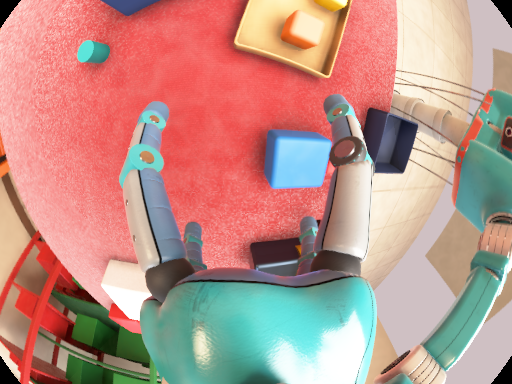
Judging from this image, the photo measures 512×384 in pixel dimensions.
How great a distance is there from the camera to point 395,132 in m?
0.343

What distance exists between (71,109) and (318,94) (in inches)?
18.51

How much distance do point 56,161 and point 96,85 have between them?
0.686 ft

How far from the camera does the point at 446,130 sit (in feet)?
1.105

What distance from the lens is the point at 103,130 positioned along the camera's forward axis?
237 mm

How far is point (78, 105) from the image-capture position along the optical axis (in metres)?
0.195

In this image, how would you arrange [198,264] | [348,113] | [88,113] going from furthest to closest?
[88,113] > [198,264] > [348,113]

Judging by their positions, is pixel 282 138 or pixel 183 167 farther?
pixel 183 167

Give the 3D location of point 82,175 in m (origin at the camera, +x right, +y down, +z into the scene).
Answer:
(-0.371, -0.035, 0.265)

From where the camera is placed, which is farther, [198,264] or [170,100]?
[170,100]

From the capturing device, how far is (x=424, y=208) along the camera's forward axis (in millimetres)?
2102

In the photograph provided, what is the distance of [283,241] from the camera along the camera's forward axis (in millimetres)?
443

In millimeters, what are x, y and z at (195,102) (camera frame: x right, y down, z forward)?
(-96, -142, 257)

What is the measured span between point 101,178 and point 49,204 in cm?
25.6

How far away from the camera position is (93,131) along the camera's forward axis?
0.759 feet

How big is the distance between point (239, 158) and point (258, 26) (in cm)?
23.3

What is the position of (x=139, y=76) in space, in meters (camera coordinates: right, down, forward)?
(-0.187, -0.185, 0.210)

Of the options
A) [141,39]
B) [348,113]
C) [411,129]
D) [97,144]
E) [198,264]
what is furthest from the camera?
[411,129]

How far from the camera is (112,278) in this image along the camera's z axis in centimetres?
34.7

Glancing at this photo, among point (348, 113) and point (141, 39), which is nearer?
point (348, 113)

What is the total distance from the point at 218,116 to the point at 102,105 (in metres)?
0.218

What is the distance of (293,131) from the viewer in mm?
296

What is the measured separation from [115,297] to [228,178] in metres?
0.478
